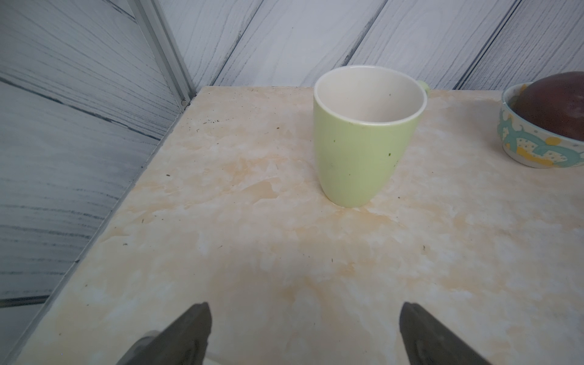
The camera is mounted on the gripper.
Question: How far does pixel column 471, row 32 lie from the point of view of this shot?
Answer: 12.5 in

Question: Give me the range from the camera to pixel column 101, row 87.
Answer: 10.6 in

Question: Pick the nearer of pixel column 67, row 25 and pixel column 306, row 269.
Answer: pixel column 306, row 269

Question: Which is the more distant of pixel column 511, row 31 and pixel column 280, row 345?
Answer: pixel column 511, row 31

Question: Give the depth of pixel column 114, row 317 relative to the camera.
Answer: 6.2 in

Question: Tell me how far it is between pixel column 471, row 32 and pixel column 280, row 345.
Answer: 18.5 in

